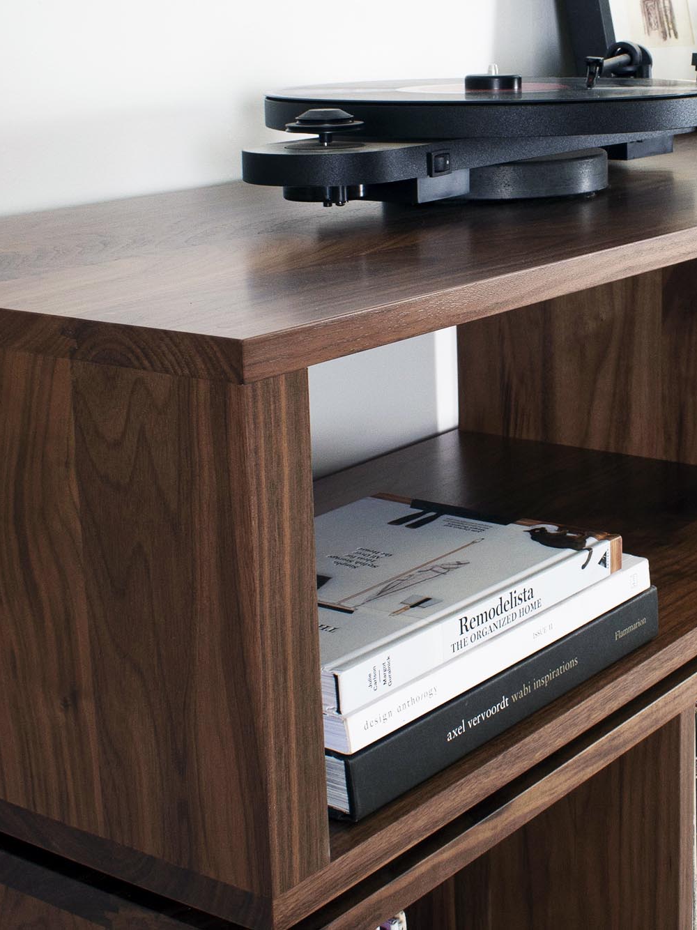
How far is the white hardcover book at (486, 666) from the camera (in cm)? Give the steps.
Endpoints: (325, 741), (649, 569)
True size: about 21.3 cm
Size in the image = sqrt((649 - 325)^2 + (741 - 569)^2) = 367 px
Focal length: about 1400 px
Depth = focal length * true size / size in the image = 1400 * 21.3 / 367 = 81.3 cm
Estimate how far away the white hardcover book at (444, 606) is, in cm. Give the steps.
Endpoints: (323, 709), (618, 552)
True size: about 20.9 cm
Size in the image = sqrt((618 - 323)^2 + (709 - 552)^2) = 334 px
Depth = focal length * true size / size in the image = 1400 * 20.9 / 334 = 87.6 cm
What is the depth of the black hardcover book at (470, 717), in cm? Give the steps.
Endpoints: (327, 795), (657, 624)
True size: about 21.7 cm
Size in the image = sqrt((657 - 327)^2 + (795 - 624)^2) = 372 px
Depth = focal length * true size / size in the image = 1400 * 21.7 / 372 = 81.7 cm
